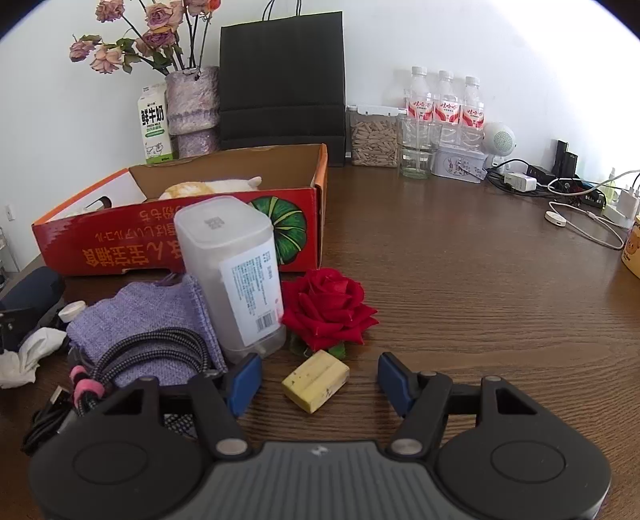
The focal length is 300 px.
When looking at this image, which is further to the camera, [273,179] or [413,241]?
[273,179]

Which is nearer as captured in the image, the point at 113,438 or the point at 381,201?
the point at 113,438

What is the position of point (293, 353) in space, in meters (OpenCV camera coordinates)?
(-0.017, 0.040, 0.181)

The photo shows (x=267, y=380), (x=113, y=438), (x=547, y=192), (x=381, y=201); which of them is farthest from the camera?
(x=547, y=192)

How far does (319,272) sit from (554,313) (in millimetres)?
210

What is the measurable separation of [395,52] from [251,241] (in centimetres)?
64.1

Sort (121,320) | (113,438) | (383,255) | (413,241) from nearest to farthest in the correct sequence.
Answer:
(113,438), (121,320), (383,255), (413,241)

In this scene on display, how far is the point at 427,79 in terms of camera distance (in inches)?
19.39

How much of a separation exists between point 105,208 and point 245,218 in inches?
13.39

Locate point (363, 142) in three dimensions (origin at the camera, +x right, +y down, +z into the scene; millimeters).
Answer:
(84, -288, 533)

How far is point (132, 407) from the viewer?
0.07 m

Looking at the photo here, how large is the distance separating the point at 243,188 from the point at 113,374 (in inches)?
9.17

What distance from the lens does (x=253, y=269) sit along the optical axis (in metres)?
0.14

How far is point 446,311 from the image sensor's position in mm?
212

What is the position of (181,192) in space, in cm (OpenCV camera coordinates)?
(-13.9, -9.6, 26.3)

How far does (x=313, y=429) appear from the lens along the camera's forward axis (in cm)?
14.0

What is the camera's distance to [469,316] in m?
0.20

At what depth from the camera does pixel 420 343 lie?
0.612 ft

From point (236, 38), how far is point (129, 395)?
648 mm

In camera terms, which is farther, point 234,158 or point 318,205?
point 234,158

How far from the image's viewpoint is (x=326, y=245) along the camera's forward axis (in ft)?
0.95

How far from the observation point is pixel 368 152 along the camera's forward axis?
545 millimetres

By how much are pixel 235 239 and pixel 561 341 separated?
0.24 m
